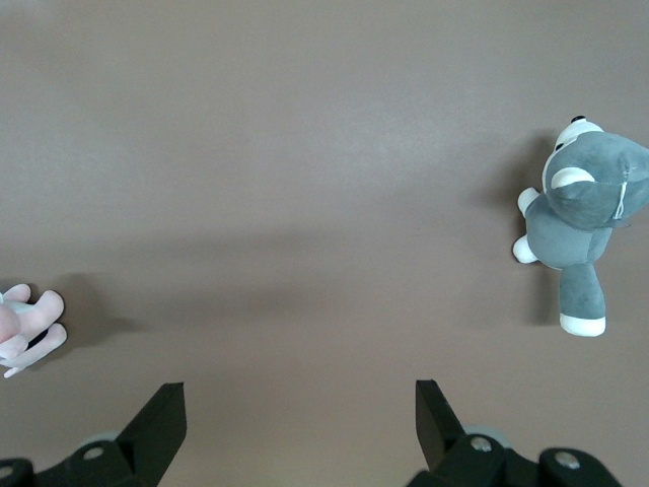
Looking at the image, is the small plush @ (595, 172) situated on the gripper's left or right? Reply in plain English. From the hand's current position, the small plush @ (595, 172) is to the right.
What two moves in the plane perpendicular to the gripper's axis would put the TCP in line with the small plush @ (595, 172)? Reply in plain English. The alignment correction needed for the small plush @ (595, 172) in the gripper frame is 31 cm to the right and 11 cm up.
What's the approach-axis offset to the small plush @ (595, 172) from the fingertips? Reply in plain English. Ignoring sideways offset, the small plush @ (595, 172) is ahead of the fingertips along the approach axis by 28 cm.
